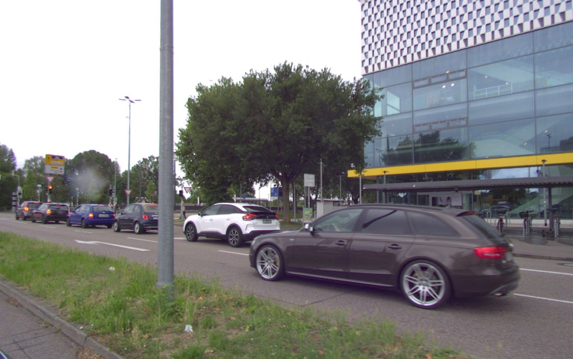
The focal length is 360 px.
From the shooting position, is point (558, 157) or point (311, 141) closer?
point (311, 141)

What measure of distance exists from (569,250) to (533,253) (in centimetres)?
35

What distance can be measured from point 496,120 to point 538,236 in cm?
3086

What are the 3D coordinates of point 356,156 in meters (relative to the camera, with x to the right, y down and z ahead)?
(4.67, -1.46, 23.74)

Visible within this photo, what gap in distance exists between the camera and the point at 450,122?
1300 inches

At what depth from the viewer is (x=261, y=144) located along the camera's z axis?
21.3 m

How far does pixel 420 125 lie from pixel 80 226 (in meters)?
29.6

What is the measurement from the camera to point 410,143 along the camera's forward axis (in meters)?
47.2

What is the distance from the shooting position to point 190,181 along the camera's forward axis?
146 ft

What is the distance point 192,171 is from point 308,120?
84.0ft

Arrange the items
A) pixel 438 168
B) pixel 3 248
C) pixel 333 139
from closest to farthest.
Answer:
pixel 3 248 < pixel 333 139 < pixel 438 168

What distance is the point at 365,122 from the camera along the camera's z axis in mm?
21925

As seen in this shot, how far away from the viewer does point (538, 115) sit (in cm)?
2863

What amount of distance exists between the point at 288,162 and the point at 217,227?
11.0 metres

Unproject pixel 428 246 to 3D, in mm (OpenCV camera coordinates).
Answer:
(1893, 860, 4691)

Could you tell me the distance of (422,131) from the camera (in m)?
34.7

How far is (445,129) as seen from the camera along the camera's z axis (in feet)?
109

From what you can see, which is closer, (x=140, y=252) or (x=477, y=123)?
(x=140, y=252)

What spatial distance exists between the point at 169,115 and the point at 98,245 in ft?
31.2

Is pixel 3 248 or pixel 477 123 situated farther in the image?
pixel 477 123

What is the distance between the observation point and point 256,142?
2175cm

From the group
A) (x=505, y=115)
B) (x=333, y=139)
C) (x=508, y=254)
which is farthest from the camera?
(x=505, y=115)

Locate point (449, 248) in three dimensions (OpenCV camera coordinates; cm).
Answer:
(208, 84, 448)
